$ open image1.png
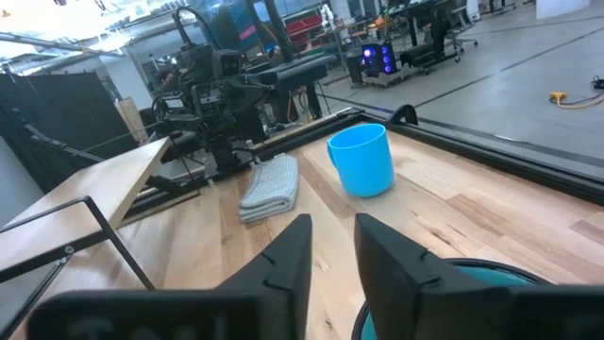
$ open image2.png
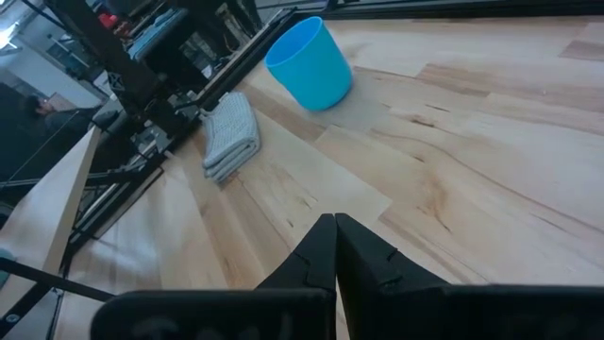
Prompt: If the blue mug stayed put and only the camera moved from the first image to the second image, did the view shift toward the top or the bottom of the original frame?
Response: the bottom

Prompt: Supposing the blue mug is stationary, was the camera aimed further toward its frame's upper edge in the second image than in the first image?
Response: no

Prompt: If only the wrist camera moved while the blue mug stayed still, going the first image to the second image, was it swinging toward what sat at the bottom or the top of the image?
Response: the bottom

